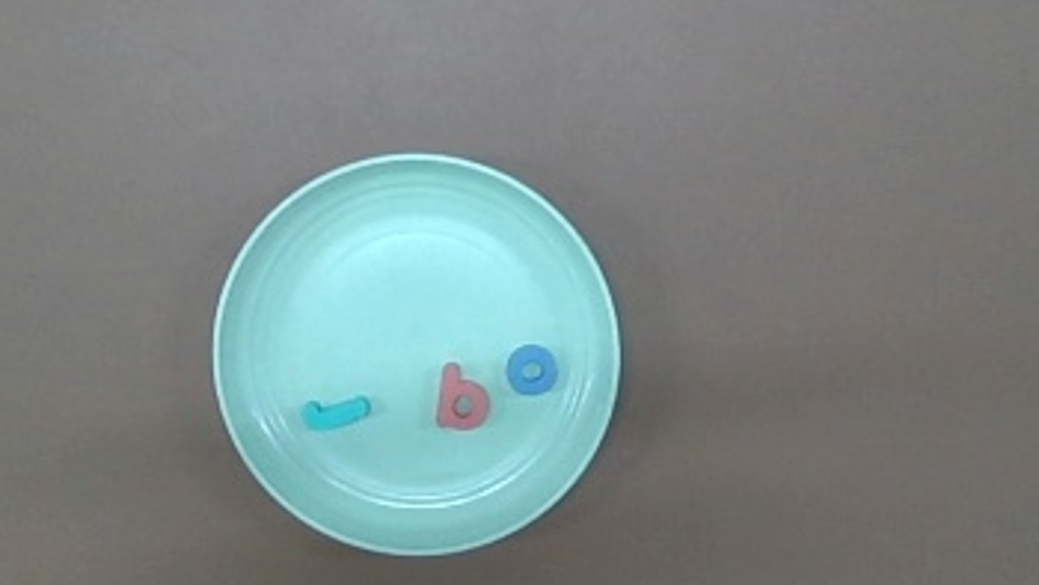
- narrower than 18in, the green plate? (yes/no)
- yes
